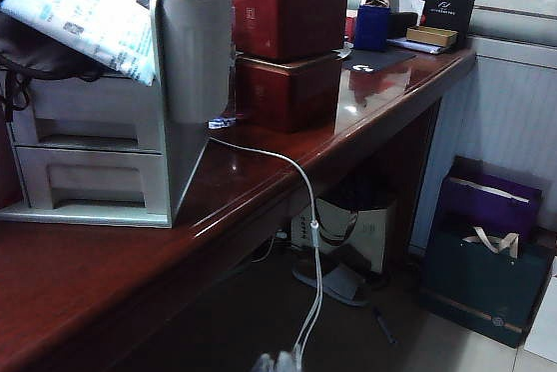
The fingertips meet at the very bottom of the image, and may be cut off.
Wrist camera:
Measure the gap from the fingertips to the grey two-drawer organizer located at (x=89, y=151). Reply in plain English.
My estimate: 33.3 centimetres.
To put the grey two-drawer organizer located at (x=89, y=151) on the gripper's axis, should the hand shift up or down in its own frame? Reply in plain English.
Go down.
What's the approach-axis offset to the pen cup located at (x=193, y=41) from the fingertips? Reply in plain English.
28.1 centimetres ahead.
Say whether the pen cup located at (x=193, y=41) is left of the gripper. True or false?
true
